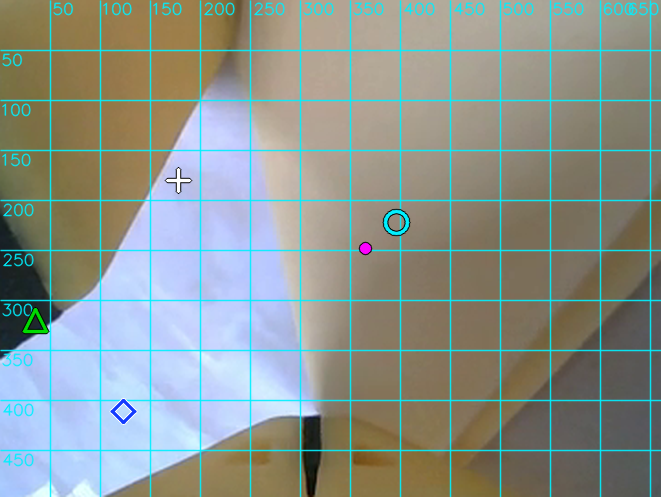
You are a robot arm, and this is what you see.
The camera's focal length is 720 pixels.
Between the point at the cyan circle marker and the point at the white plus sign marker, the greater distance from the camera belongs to the point at the white plus sign marker.
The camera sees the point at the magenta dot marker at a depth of 0.09 m.
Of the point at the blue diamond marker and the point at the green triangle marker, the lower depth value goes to the point at the green triangle marker.
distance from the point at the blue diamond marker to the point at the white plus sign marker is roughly 0.06 m
